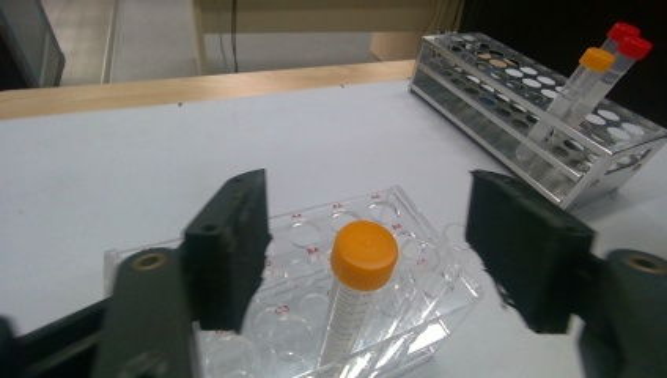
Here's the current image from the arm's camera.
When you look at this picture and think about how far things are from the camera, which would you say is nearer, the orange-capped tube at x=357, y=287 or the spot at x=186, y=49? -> The orange-capped tube at x=357, y=287.
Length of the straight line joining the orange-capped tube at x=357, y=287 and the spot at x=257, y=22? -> Approx. 1.544 metres.
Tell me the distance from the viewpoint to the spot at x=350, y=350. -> Approx. 0.146 metres.
